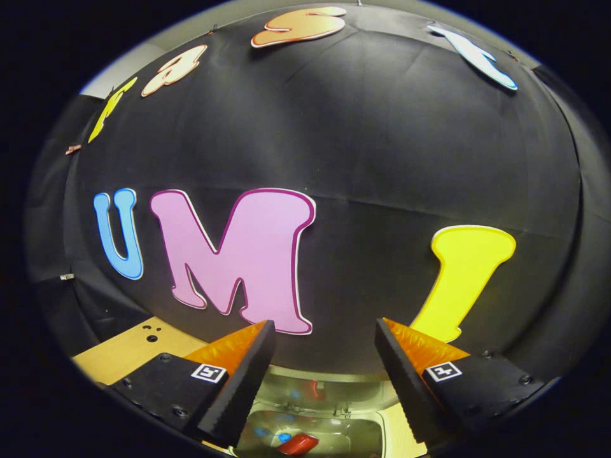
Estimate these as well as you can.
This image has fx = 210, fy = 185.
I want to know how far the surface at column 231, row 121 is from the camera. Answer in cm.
27.2 cm
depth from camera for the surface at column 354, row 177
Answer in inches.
9.9 in
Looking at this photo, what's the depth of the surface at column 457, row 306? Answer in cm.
25.8 cm
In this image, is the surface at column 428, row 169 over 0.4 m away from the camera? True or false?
False
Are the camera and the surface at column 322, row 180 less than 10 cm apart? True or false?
False
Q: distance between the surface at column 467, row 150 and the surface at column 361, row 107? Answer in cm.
16.2 cm
